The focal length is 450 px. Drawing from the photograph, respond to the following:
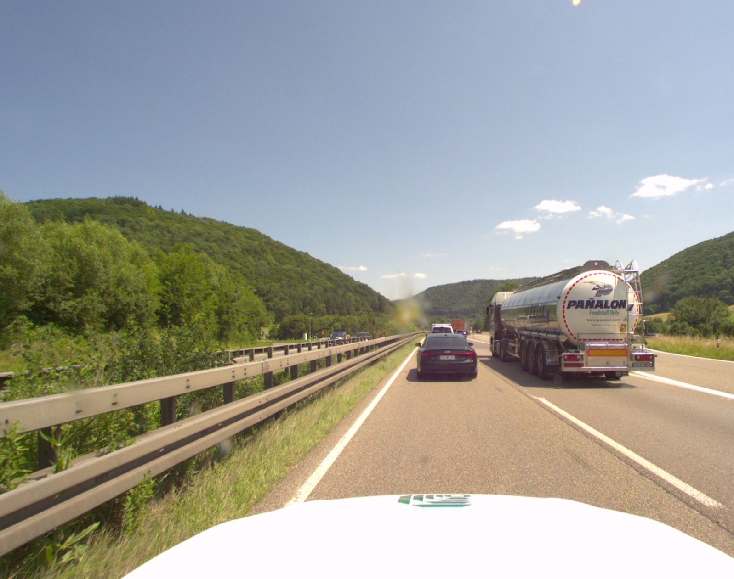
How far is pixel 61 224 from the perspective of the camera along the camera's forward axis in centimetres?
3833

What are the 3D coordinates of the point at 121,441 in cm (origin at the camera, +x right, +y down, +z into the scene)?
(-209, 132, 413)

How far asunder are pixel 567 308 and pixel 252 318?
5911 centimetres

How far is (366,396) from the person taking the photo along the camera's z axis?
10.1 meters

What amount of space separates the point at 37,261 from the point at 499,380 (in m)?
28.4

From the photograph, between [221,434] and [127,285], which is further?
[127,285]

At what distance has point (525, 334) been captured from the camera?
54.6 ft

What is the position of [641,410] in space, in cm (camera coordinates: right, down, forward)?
(498, 214, 729)

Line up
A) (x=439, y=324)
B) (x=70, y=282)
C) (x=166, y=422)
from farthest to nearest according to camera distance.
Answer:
1. (x=70, y=282)
2. (x=439, y=324)
3. (x=166, y=422)

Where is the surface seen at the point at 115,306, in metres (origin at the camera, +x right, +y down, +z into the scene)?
(-19.83, 1.55, 39.19)

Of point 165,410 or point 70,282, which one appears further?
point 70,282

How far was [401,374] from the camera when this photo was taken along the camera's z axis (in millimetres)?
14716

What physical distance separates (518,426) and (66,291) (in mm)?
39225

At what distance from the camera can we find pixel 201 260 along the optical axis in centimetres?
5624

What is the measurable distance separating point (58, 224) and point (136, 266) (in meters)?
7.11

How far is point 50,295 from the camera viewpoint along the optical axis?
33.6m

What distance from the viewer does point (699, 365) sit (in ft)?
53.7

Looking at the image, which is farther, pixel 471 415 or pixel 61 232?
pixel 61 232

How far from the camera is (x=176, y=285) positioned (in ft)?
162

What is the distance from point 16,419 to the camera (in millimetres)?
2783

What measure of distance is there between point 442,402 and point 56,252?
3748cm

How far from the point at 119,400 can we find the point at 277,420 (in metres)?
3.08

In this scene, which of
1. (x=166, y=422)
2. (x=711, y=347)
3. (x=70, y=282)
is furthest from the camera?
(x=70, y=282)
